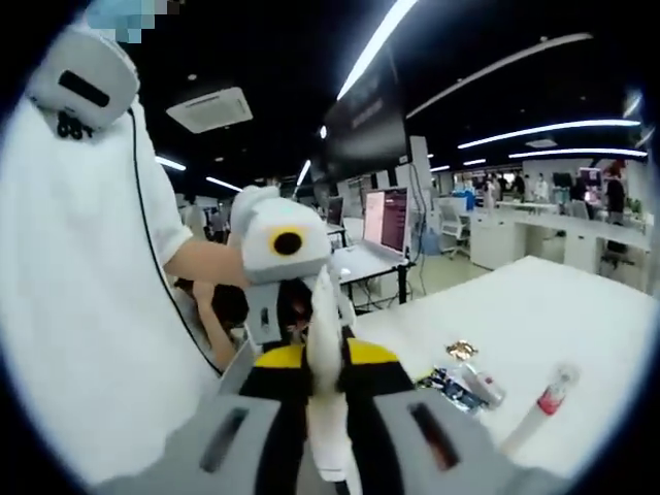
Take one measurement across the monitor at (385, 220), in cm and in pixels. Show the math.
Real size ~ 21.3 cm
Edge pixels: (384, 246), (388, 189)
Apparent size = sqrt((388 - 384)**2 + (246 - 189)**2) = 57 px
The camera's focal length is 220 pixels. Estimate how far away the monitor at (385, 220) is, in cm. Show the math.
Depth = focal length * real size / apparent size = 220 * 21.3 / 57 = 82.2 cm
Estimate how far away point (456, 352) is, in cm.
38.3
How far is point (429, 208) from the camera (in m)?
3.68
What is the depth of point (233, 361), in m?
0.25
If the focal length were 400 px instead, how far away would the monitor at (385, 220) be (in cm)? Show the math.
Depth = focal length * real size / apparent size = 400 * 21.3 / 57 = 149.5 cm
